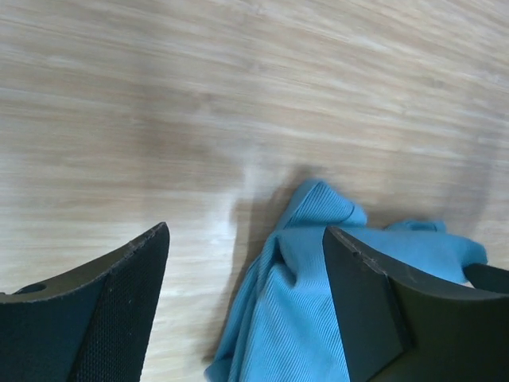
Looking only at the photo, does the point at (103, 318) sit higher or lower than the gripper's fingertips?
lower
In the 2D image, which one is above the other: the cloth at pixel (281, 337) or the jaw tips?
the jaw tips
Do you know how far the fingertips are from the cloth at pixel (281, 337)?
approx. 9.1 cm
